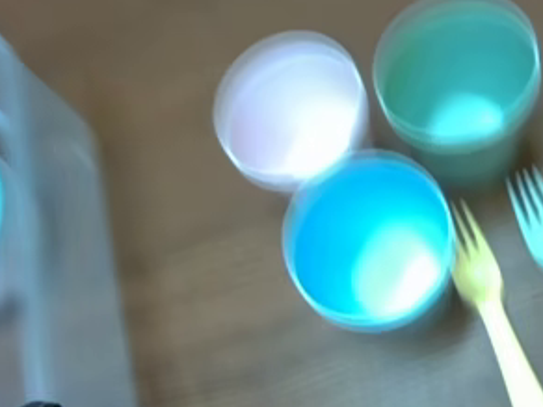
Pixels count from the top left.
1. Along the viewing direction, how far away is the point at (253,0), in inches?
17.5 in
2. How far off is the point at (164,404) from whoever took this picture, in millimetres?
365 mm
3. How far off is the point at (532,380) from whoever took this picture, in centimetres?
29.2 cm
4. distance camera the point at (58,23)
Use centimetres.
50.6 cm
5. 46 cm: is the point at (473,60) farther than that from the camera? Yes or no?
no
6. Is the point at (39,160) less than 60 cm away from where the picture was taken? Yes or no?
yes
